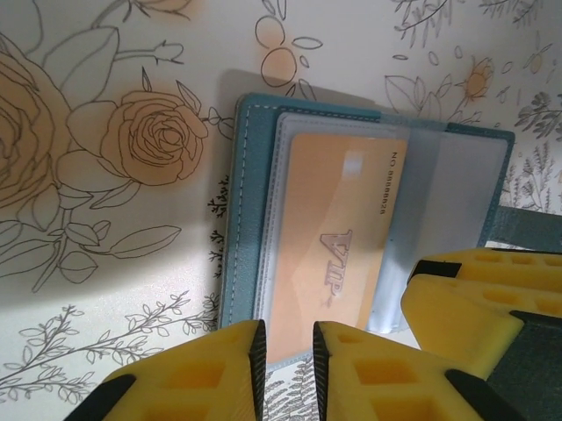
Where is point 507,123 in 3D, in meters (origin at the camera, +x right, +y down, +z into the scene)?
(0.118, -0.046, 0.179)

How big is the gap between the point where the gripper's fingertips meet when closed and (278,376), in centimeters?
7.0

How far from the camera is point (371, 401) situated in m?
0.055

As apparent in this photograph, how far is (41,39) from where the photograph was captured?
75 mm

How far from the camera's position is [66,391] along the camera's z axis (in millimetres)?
104

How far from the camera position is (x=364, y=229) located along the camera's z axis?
131 millimetres

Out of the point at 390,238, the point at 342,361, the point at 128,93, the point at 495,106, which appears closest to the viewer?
the point at 342,361

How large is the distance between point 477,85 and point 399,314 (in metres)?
0.113

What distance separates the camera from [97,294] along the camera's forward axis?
0.327ft

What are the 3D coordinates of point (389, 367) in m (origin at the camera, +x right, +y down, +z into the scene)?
(0.021, 0.032, 0.069)

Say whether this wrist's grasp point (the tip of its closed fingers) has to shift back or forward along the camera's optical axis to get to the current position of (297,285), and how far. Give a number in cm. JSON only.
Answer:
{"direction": "forward", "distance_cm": 2.9}

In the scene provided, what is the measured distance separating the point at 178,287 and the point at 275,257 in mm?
33

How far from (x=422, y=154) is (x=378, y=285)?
0.191 feet

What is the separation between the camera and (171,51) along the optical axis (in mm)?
89

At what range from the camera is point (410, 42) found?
0.128 m

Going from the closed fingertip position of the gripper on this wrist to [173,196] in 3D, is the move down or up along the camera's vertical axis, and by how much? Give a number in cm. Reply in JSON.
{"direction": "up", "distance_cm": 3.9}

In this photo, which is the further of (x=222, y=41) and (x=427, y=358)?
(x=222, y=41)

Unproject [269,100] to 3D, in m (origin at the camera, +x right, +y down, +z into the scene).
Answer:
(-0.004, -0.032, 0.099)

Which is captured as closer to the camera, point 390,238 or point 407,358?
point 407,358

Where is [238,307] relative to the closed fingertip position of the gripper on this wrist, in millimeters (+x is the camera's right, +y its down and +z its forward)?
(-17, -2, 22)

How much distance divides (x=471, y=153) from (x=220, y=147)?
0.116 m

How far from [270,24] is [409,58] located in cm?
6.1

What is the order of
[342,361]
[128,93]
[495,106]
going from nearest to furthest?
1. [342,361]
2. [128,93]
3. [495,106]

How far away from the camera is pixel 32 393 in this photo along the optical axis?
99mm

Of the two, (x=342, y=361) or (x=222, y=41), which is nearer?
(x=342, y=361)

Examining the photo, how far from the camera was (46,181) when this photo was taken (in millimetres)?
84
